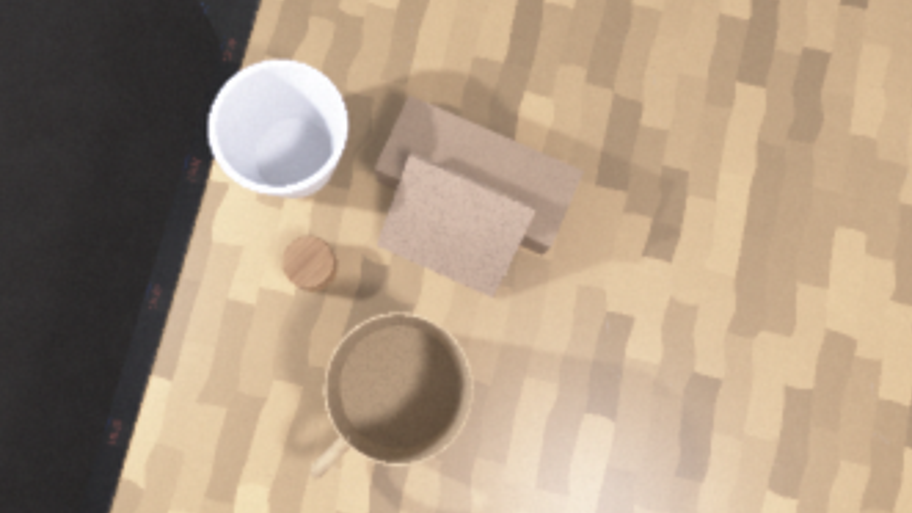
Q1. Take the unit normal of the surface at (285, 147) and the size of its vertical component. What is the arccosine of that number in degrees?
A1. Approximately 0°.

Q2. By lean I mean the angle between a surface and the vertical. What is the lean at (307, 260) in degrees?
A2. Approximately 90°.

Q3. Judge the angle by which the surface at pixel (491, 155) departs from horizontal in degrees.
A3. Approximately 0°.

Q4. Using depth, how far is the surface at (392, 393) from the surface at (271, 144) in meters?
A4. Approximately 0.21 m.

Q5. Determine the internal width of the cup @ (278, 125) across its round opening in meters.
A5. Approximately 0.09 m.

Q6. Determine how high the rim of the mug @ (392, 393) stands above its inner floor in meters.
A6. Approximately 0.09 m.

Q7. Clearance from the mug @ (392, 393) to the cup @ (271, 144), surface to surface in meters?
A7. Approximately 0.10 m.

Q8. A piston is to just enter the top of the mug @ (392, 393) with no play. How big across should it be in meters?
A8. Approximately 0.09 m.

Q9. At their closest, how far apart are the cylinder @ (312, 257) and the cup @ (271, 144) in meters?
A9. Approximately 0.03 m.

